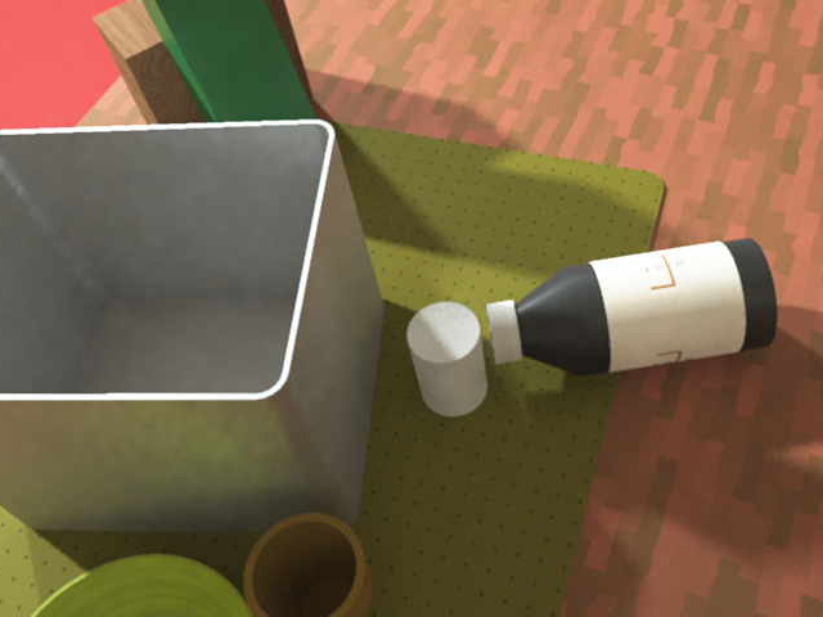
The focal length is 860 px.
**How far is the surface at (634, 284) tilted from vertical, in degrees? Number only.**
84

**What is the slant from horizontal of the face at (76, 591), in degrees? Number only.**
56

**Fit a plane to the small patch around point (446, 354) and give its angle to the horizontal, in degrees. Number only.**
1

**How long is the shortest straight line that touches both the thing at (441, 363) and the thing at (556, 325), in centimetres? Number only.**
0.5

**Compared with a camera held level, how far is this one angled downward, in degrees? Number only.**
54

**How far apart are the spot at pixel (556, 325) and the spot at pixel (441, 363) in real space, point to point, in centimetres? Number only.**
5.7

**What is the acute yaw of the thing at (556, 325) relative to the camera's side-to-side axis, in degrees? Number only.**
5

